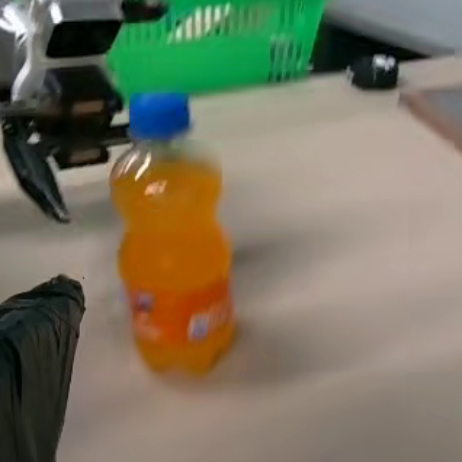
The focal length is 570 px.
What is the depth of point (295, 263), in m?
0.378
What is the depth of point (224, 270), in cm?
28.2
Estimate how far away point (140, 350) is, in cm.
30.5
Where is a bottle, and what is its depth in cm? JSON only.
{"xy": [166, 183], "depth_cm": 25.7}
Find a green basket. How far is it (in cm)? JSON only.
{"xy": [220, 38], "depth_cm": 66.4}
